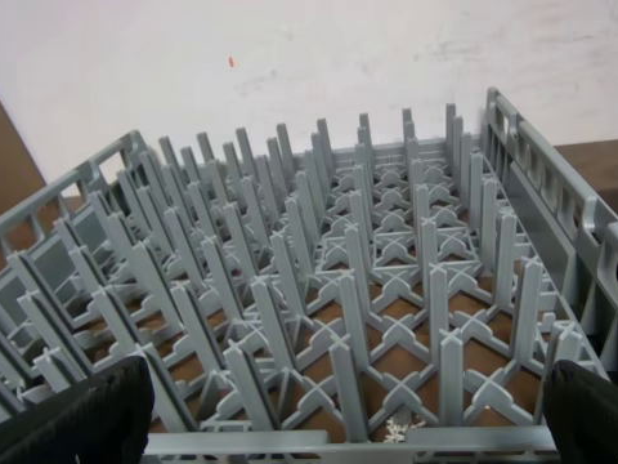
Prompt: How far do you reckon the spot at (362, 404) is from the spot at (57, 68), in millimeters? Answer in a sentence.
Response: The 3D distance between the spot at (362, 404) and the spot at (57, 68) comes to 617 mm.

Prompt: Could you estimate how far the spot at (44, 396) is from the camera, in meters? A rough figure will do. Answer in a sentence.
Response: The spot at (44, 396) lies at roughly 0.33 m from the camera.

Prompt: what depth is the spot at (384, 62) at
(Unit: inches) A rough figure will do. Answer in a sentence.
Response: Relative to the camera, the spot at (384, 62) sits at a depth of 21 in.

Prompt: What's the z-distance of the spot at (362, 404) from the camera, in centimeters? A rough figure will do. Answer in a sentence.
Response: In camera coordinates, the spot at (362, 404) has a depth of 23 cm.

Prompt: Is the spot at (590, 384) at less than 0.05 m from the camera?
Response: No

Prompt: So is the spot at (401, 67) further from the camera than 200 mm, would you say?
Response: Yes

